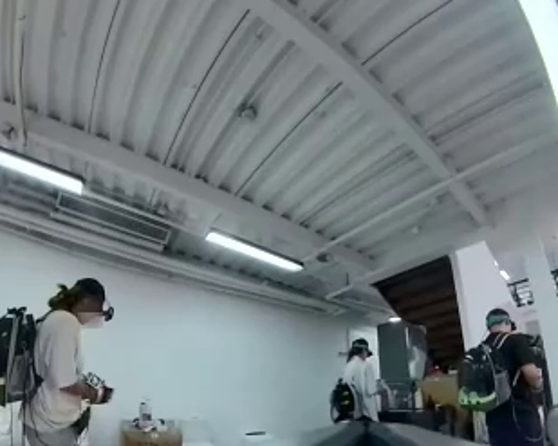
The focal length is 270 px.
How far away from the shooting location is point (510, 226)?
6.934 feet

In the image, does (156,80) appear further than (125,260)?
No

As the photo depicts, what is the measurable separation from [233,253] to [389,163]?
2.430 m

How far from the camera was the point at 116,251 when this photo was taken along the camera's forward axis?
311.7 centimetres

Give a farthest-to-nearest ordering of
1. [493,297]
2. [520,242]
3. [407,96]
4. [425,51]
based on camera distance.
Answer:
1. [493,297]
2. [520,242]
3. [407,96]
4. [425,51]

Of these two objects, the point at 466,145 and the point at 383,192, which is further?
the point at 383,192

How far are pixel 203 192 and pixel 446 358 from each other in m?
3.917

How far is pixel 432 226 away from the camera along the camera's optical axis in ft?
9.311

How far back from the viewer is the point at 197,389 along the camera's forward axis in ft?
10.219

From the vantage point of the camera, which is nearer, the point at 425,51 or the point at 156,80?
the point at 425,51

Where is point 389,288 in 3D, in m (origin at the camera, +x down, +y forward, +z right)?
(0.974, 3.839, 1.666)

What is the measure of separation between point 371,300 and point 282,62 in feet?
13.006

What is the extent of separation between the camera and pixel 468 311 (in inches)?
91.34

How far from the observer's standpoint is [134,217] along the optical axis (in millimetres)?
2964

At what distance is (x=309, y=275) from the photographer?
4171 mm

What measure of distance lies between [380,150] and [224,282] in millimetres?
2608

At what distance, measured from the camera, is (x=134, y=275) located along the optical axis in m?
3.444

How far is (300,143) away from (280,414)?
11.843 ft

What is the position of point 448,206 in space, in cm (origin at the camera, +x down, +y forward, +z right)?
(-24.6, 251.7, 174.8)

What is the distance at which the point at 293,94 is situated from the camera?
1.897 metres

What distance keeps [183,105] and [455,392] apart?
3.433 meters

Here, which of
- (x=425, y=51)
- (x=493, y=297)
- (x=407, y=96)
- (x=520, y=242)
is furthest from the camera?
(x=493, y=297)

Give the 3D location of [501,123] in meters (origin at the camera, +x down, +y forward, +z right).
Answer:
(-0.871, 1.627, 1.596)
